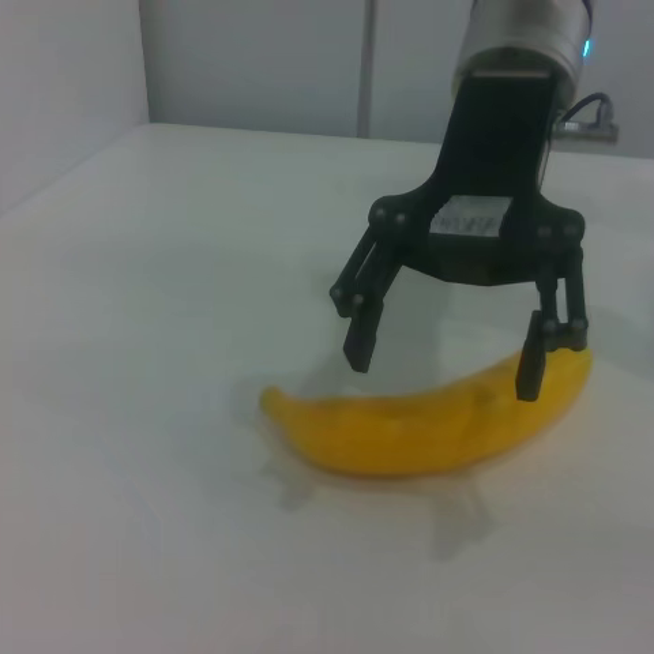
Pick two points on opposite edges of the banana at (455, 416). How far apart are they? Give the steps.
Physical span: about 15.6 cm
Opposite edges: (286, 441), (577, 399)
Span in pixels = sqrt((577 - 286)^2 + (441 - 399)^2) = 294 px
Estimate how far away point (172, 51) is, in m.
0.86
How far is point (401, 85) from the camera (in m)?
0.81
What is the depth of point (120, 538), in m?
0.36
